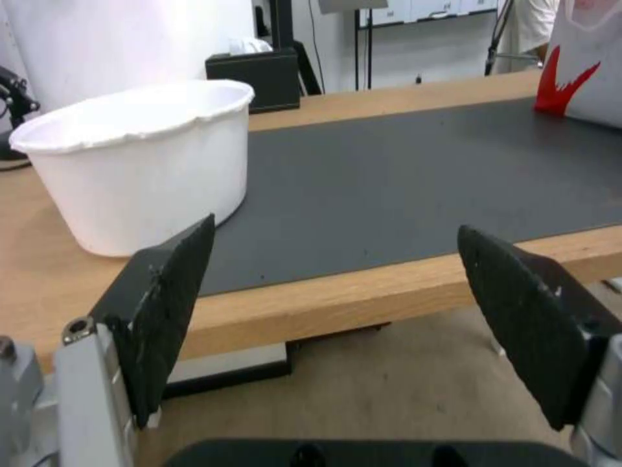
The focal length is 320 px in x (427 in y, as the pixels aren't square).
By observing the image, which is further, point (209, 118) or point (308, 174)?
point (308, 174)

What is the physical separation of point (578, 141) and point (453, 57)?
3.070 metres

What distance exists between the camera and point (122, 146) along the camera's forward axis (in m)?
0.248

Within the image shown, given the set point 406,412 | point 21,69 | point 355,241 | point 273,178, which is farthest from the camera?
point 406,412

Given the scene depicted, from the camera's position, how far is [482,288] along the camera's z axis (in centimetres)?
10.7

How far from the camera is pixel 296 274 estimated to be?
270 millimetres

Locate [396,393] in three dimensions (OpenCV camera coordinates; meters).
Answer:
(0.297, 0.411, 1.080)

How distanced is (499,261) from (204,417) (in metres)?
1.144

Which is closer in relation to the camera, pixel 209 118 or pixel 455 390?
pixel 209 118

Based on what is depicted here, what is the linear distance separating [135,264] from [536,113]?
67.2 cm

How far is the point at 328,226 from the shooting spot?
1.060ft

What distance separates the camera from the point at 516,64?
196.5 cm

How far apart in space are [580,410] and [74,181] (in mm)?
327

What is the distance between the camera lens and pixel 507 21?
2.043 m

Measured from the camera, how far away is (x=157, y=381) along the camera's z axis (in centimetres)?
8.9

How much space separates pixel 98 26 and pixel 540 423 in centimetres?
146.8

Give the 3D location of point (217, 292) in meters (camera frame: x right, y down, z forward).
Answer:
(-0.076, 0.037, 0.261)

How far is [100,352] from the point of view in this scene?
70mm

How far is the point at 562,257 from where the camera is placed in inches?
10.30

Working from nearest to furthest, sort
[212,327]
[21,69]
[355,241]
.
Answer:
[212,327] → [355,241] → [21,69]

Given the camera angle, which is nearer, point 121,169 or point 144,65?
point 121,169

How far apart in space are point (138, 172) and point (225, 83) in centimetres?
18.3

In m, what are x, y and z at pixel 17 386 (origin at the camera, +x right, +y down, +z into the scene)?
(-0.066, 0.026, 0.071)
